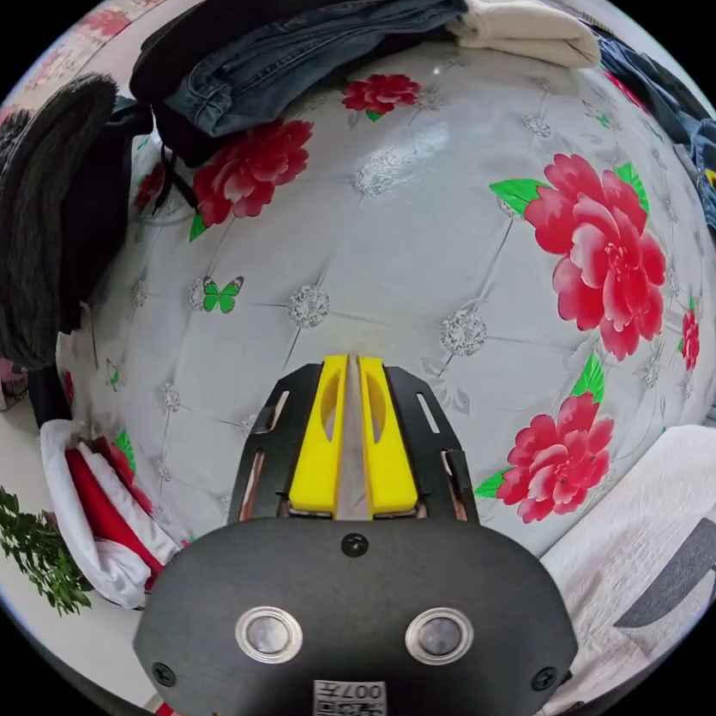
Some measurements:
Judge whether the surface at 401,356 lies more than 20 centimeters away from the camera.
No.

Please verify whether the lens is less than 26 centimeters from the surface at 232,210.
Yes.

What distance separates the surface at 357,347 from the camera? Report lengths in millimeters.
Roughly 174 millimeters.

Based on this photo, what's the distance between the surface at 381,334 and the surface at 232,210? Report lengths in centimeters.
Roughly 17.6 centimeters.

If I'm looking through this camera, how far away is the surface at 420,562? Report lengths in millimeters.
Roughly 42 millimeters.

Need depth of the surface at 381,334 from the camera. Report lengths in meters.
Roughly 0.171 meters.

